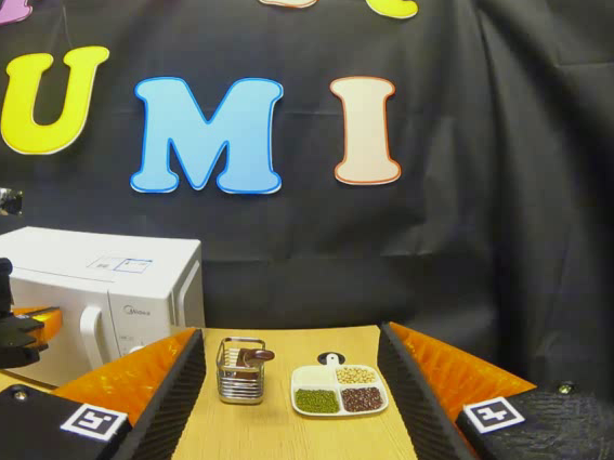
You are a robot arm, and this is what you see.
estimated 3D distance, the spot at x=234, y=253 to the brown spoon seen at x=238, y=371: 35.7 centimetres.
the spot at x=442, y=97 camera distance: 81.4 centimetres.
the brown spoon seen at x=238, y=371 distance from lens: 47.7 centimetres.
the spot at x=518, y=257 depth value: 74.9 centimetres.
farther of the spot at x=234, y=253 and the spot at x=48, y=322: The spot at x=234, y=253.
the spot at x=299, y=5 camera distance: 73.4 centimetres.
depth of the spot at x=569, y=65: 56.5 centimetres.
